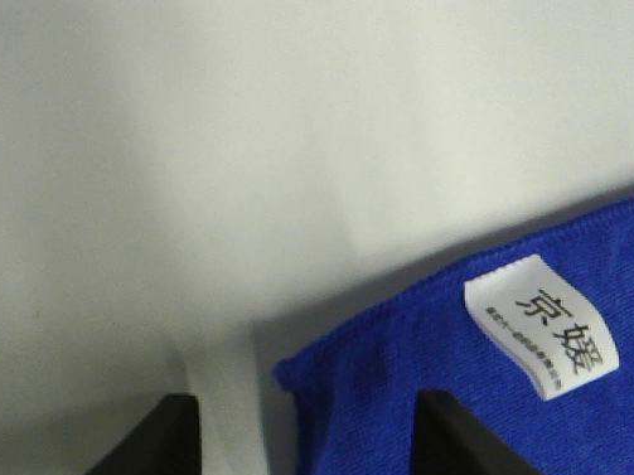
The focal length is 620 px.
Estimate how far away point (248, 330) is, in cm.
13.2
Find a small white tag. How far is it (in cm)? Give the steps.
Pixel: (527, 309)
Edge pixels: (495, 271), (593, 380)
Span in pixels = sqrt((593 - 495)^2 + (380 - 271)^2) = 147 px
True span: about 3.3 cm
Depth = focal length * true span / span in pixels = 620 * 3.3 / 147 = 13.9 cm
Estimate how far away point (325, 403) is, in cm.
14.0
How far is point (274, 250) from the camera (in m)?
0.133
